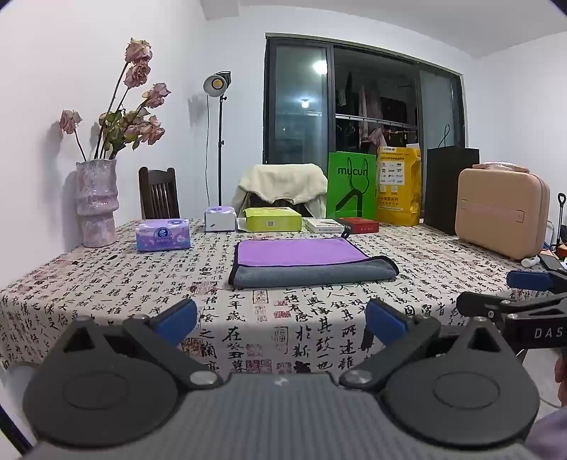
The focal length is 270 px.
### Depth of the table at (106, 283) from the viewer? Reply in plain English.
Estimated at 38.9 cm.

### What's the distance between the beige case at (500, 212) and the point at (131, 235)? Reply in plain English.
108.9 cm or so.

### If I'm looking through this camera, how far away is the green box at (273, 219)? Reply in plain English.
That's 80.9 cm.

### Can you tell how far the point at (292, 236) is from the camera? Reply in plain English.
76.7 cm or so.

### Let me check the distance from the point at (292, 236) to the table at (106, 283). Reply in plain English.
roughly 51.5 cm

